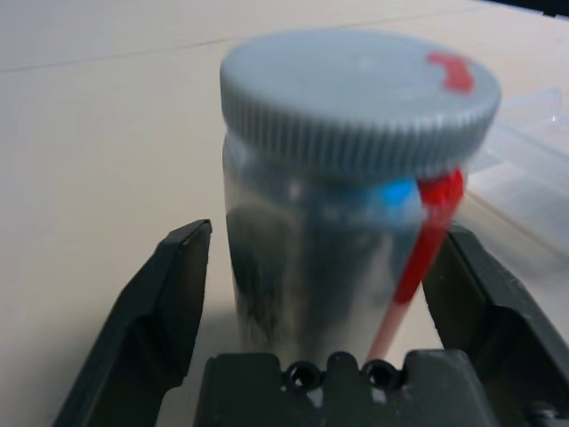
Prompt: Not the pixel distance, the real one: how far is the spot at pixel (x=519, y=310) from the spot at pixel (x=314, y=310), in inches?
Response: Just about 1.7 in.

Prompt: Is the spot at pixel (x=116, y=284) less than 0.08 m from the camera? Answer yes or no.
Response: No.

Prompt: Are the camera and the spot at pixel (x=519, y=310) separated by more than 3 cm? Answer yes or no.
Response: Yes.

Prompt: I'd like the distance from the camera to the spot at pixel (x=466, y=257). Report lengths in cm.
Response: The spot at pixel (x=466, y=257) sits about 8.8 cm away.

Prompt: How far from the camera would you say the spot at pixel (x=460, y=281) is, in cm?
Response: 8.8 cm, roughly.

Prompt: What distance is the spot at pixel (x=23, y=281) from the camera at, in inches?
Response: Roughly 6.1 in from the viewpoint.

